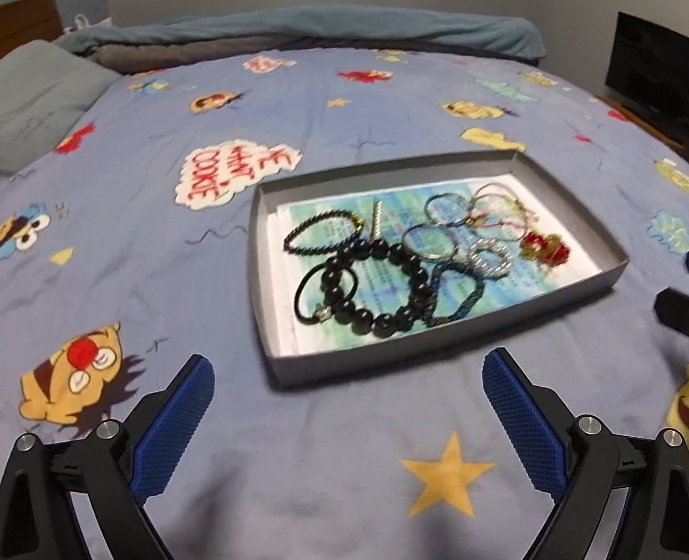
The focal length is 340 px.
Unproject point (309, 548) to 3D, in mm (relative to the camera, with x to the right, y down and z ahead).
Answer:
(-18, 136, 133)

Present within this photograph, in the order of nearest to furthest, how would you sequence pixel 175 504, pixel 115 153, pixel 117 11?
1. pixel 175 504
2. pixel 115 153
3. pixel 117 11

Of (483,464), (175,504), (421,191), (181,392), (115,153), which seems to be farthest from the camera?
(115,153)

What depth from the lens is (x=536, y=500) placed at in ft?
0.466

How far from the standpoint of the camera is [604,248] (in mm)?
242

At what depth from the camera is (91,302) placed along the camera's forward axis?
0.772ft

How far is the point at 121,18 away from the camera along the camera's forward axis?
1357 mm

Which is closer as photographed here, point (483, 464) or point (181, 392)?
point (181, 392)

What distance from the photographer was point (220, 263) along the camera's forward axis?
0.271 metres

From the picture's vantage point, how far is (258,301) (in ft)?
0.690

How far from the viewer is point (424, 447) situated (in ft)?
0.555

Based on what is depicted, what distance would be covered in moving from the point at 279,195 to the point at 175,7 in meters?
2.217

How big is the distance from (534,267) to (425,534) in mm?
224

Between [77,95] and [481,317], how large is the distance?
1.012 meters

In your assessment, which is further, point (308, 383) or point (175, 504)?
point (308, 383)

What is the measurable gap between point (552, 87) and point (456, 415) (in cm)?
99.3

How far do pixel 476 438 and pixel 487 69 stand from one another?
1.025 m

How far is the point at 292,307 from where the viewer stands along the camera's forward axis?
0.241 m

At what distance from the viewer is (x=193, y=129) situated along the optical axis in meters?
0.470

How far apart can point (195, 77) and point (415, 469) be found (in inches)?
36.12

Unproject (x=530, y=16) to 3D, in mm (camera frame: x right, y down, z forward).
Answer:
(1348, -1883, 1645)

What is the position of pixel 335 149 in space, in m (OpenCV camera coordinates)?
(-0.011, -0.164, 0.407)
